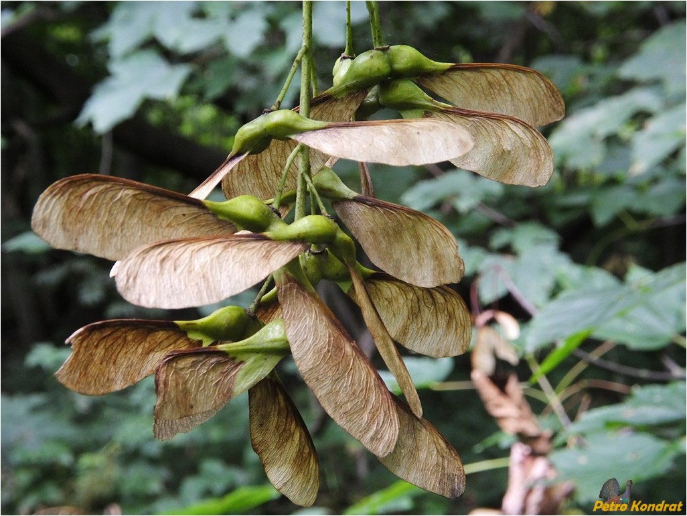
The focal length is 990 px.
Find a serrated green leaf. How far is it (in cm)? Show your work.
Location: (131, 88)
Edges: (76, 120), (183, 63)
Size in pixels = √((183 - 76)² + (120 - 63)²) = 121 px
True size ≈ 6.0 cm
Distance = focal length · true size / size in pixels = 990 · 6.0 / 121 = 49.1 cm
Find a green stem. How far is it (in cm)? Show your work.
Location: (284, 177)
Edges: (274, 208), (298, 143)
Size in pixels = √((298 - 274)² + (208 - 143)²) = 69 px
True size ≈ 1.1 cm
Distance = focal length · true size / size in pixels = 990 · 1.1 / 69 = 15.8 cm
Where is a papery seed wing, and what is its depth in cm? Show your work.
Location: (117, 215)
Edges: (33, 212), (233, 225)
Size in pixels = √((233 - 33)² + (225 - 212)²) = 200 px
True size ≈ 3.2 cm
Distance = focal length · true size / size in pixels = 990 · 3.2 / 200 = 15.8 cm
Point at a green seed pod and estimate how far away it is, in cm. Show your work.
Location: (271, 130)
Edges: (234, 143), (325, 122)
Size in pixels = √((325 - 234)² + (143 - 122)²) = 93 px
True size ≈ 1.5 cm
Distance = focal length · true size / size in pixels = 990 · 1.5 / 93 = 16.0 cm
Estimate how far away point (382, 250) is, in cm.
16.5
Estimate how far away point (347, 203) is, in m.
0.17
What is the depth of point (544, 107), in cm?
18.8
